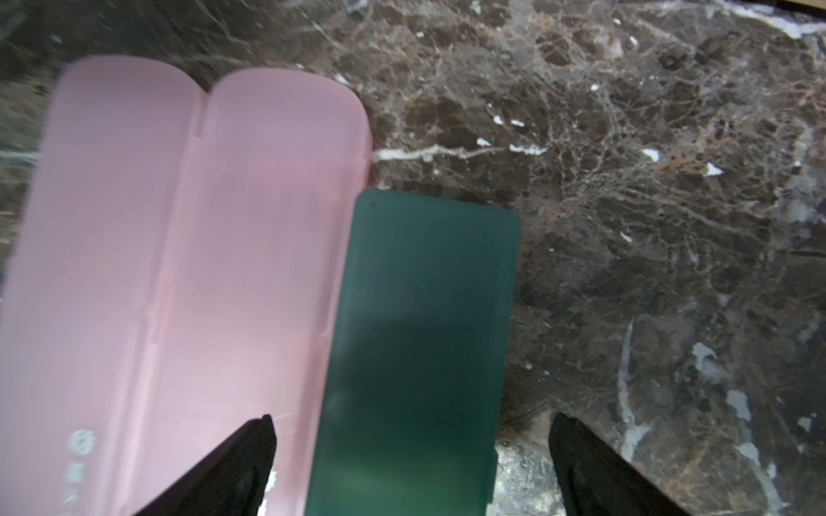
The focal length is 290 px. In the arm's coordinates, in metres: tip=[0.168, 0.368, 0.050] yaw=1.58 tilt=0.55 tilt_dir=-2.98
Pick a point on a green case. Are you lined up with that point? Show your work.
Green case: pixel (405, 456)
Where the gripper would land: (413, 412)
Gap right in the image ≈ -0.003 m
Gap up in the image ≈ -0.014 m
Image right, in the arm's axes = (cos(yaw), sin(yaw)) = (cos(1.58), sin(1.58)) = (-0.009, 1.000)
Image up, in the arm's axes = (-sin(yaw), cos(yaw)) = (-1.000, -0.009)
Move = gap right × image right + gap up × image up = -0.003 × (-0.009, 1.000) + (-0.014) × (-1.000, -0.009) = (0.014, -0.003) m
Goal = tip + move = (0.168, 0.368) + (0.014, -0.003) = (0.182, 0.365) m
Distance to move = √(0.014² + (-0.003)²) = 0.014 m
Lined up (within 0.02 m)? 0.014 < 0.02, so yes
